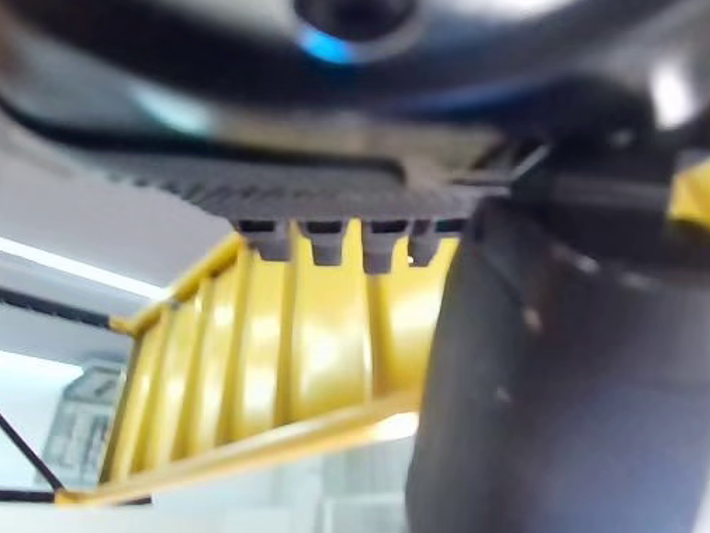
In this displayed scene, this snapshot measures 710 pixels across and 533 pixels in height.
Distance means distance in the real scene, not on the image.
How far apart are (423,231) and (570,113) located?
0.054 meters

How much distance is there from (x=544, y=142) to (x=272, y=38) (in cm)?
3.3

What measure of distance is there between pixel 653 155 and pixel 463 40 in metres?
0.028

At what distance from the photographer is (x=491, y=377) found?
53 millimetres

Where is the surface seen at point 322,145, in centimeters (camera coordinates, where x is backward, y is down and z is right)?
(-5.2, -1.5, -0.4)

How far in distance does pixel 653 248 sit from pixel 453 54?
1.16 inches

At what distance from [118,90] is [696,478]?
78 millimetres

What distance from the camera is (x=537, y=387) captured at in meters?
0.049

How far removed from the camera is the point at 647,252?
0.045 meters

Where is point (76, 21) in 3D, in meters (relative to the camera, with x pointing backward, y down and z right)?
(-0.043, -0.023, -0.027)

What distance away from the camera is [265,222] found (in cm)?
9.8

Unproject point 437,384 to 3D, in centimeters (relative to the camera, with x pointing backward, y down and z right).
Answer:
(-6.4, 1.8, 1.3)

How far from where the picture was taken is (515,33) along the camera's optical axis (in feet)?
0.140

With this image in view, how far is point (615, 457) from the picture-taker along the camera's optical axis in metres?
0.047

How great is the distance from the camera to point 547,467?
0.049 meters

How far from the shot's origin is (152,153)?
0.055 m

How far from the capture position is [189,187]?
0.209 feet
